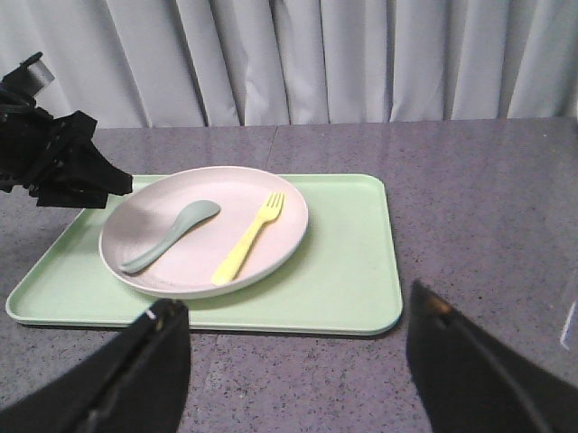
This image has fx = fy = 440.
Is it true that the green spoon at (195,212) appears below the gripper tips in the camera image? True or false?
false
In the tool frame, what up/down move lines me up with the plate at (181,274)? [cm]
15.6 cm down
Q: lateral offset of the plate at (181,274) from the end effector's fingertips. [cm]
11.2 cm to the left
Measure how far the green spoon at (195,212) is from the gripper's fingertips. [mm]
423 mm
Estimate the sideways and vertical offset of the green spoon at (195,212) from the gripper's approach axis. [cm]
11.3 cm to the left / 12.0 cm down
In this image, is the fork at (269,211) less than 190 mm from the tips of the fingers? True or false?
false
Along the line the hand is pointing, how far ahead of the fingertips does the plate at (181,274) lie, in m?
0.305 m
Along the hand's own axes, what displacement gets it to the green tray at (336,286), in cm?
4.4 cm to the right / 15.4 cm down / 28.1 cm forward
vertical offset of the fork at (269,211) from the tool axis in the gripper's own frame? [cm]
12.1 cm down
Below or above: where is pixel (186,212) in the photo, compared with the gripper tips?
above
